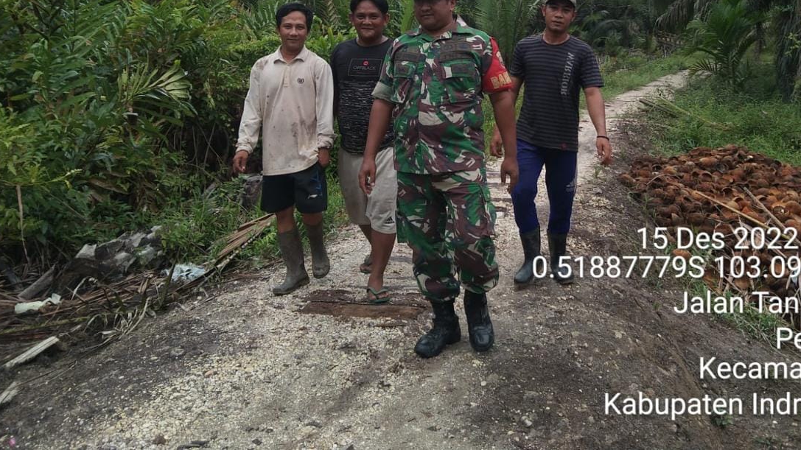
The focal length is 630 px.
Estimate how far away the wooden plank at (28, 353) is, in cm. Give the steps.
Edges: (5, 369), (57, 337)
Real size ≈ 31.6 cm
Size in pixels = sqrt((57 - 5)^2 + (369 - 337)^2) = 61 px
Depth = focal length * real size / size in pixels = 630 * 31.6 / 61 = 326.4 cm
